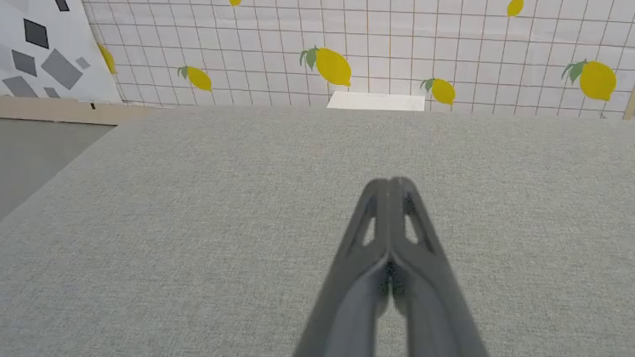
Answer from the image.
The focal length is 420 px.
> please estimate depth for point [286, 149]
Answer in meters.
0.397
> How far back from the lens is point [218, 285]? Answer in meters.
0.275
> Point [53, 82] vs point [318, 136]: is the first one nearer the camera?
no
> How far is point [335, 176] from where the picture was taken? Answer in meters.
0.352
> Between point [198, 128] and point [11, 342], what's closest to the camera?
point [11, 342]
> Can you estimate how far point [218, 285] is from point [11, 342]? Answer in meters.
0.121
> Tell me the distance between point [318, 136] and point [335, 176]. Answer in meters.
0.074
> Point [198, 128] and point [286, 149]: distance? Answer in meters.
0.121
